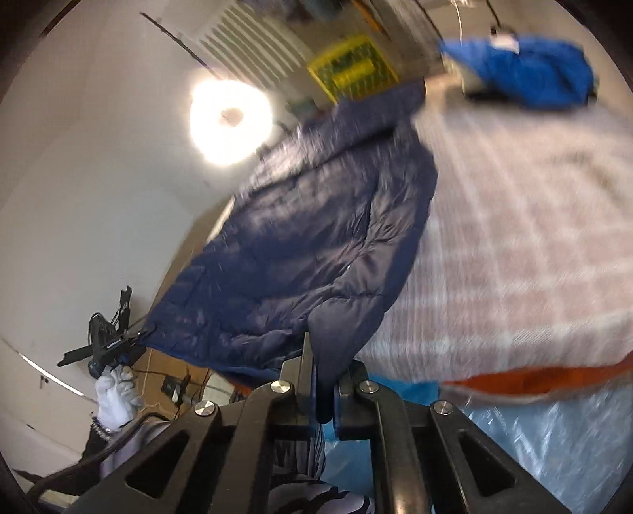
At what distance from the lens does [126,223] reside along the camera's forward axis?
6.773 ft

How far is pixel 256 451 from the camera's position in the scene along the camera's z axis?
49 millimetres

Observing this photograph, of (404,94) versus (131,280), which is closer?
(404,94)

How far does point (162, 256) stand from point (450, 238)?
301.9 centimetres

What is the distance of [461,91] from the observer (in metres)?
0.331

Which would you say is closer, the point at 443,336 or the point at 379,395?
the point at 379,395

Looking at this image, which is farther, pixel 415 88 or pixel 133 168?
pixel 133 168

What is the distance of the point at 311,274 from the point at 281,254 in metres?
0.068

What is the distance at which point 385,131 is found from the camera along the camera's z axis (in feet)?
1.086

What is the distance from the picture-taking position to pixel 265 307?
0.898 ft

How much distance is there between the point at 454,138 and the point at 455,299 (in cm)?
25.0

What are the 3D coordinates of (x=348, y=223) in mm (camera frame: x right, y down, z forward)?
(33, -53, 260)

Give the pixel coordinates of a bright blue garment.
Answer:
[526, 71]

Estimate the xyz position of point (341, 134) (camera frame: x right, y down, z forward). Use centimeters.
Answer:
(4.8, -28.5, 44.4)

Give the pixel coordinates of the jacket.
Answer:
(316,221)

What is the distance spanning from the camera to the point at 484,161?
0.704 ft

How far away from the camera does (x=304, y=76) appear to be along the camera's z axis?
0.974m

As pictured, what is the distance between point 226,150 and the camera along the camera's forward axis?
2.789 ft

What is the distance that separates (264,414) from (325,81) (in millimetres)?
1252
